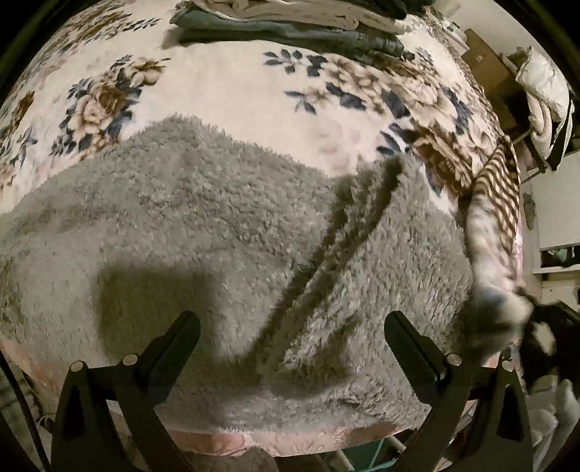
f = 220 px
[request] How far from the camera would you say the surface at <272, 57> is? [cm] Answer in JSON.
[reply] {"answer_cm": 19}
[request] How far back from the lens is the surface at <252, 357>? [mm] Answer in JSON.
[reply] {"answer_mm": 152}
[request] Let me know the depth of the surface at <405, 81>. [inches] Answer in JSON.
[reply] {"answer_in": 9}
